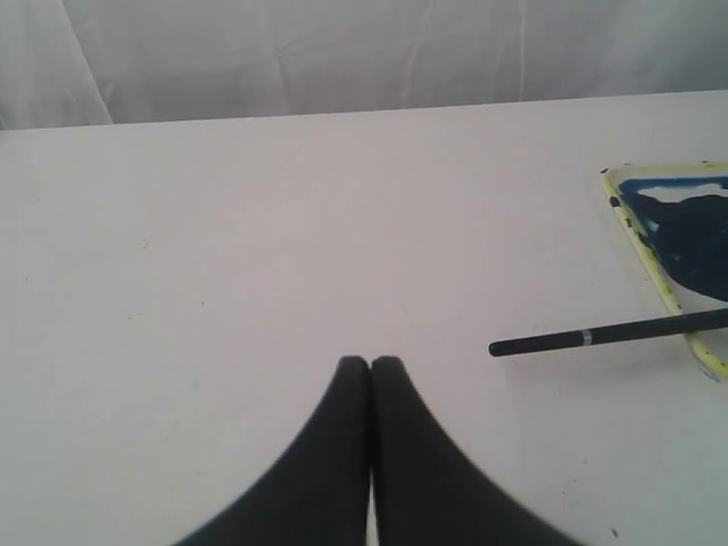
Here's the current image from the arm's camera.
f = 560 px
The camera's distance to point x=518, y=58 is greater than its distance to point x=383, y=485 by 0.65 m.
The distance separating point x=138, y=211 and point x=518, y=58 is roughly 0.50 m.
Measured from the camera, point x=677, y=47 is 0.70 m away.
